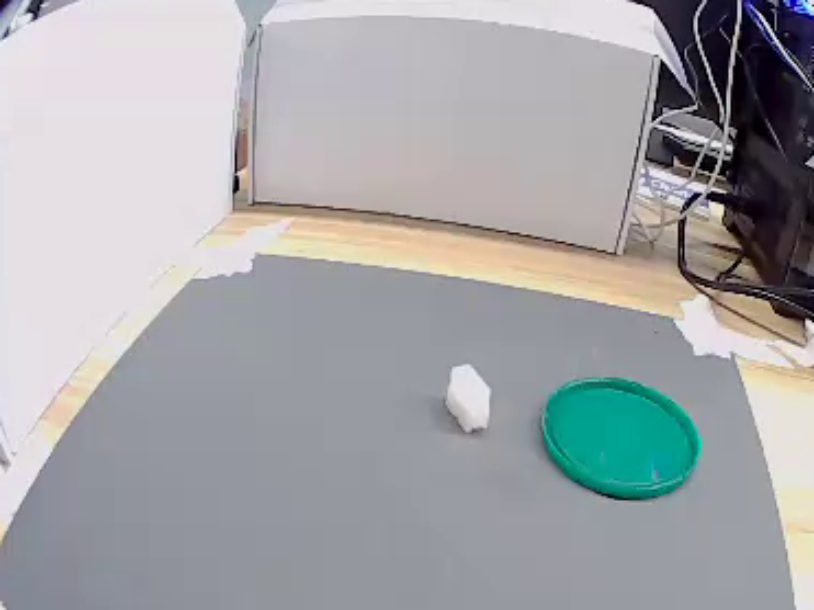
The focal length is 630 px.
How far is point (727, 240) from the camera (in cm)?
58.4
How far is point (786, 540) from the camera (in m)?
0.269
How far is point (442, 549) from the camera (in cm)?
25.4
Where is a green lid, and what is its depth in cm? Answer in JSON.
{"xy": [619, 435], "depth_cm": 31.8}
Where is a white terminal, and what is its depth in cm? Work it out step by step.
Position in the image: (466, 398)
Edge pixels: (468, 365), (468, 433)
Apparent span = 433 - 365 = 68 px
Real span: about 3.4 cm
Distance from the camera = focal length * real span / apparent span = 630 * 3.4 / 68 = 31.5 cm
